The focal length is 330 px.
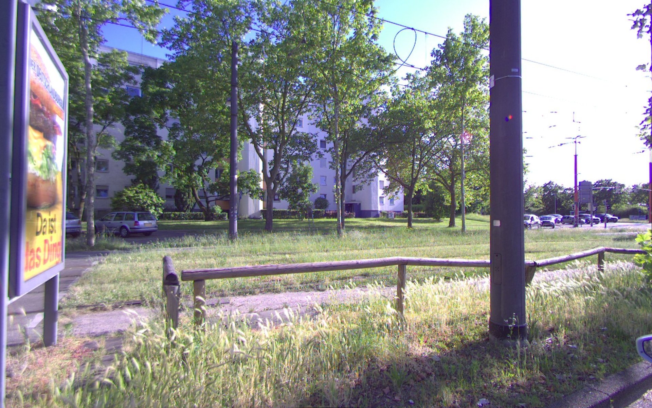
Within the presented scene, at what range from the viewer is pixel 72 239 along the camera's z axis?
11634 mm

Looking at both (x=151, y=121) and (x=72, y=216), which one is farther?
(x=151, y=121)

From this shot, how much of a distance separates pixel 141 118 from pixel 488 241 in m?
30.5

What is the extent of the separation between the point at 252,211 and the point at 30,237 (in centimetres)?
4023

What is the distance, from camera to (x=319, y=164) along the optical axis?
5273 centimetres

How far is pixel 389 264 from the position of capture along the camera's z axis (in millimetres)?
8560

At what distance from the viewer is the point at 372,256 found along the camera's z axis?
9655 millimetres

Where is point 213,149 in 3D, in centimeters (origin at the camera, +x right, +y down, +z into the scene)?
(-897, -423, 2601)

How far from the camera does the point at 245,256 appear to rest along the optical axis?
9.78m

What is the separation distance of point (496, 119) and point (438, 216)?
5131cm

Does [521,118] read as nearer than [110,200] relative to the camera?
Yes

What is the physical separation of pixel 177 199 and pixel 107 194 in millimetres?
7492

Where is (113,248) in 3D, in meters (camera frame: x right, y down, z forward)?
(-7.40, 1.37, 11.50)

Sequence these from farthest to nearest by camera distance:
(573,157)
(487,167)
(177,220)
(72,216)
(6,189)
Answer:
1. (573,157)
2. (177,220)
3. (72,216)
4. (487,167)
5. (6,189)

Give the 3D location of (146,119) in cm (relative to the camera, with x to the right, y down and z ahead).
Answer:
(-1528, -700, 2806)

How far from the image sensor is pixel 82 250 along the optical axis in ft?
35.5

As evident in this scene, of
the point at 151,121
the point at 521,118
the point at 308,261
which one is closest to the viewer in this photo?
the point at 521,118

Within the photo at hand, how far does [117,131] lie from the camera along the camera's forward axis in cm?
3736

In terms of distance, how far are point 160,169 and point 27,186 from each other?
4151 cm

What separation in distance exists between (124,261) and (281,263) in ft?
12.9

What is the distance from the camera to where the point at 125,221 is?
18.9m

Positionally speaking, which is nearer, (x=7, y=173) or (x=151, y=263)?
(x=7, y=173)

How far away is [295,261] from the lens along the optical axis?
8.97 metres
